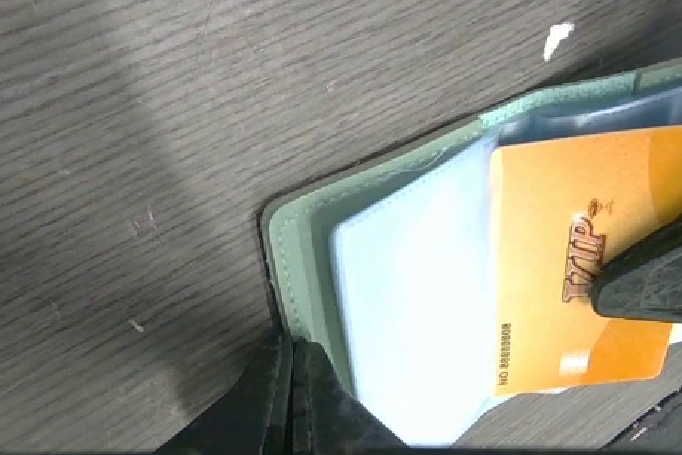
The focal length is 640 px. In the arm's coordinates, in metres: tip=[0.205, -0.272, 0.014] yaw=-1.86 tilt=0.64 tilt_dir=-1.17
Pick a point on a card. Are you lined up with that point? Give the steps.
Card: pixel (590, 189)
Where the gripper would land if lowered vertically: (281, 346)
Offset right in the image: about 0.079 m
Offset up in the image: about 0.031 m
Image right, in the arm's axes = (cos(yaw), sin(yaw)) = (cos(-1.86), sin(-1.86)) = (-0.285, -0.958)
Image up, in the arm's axes = (-sin(yaw), cos(yaw)) = (0.958, -0.285)
Move = offset right * image right + offset up * image up = 0.079 * (-0.285, -0.958) + 0.031 * (0.958, -0.285) = (0.007, -0.085) m
Goal = tip + move = (0.205, -0.272) + (0.007, -0.085) = (0.212, -0.357) m
Length of the move = sqrt(0.007^2 + (-0.085)^2) = 0.085 m
Lined up (within 0.02 m)? 0.085 >= 0.02, so no
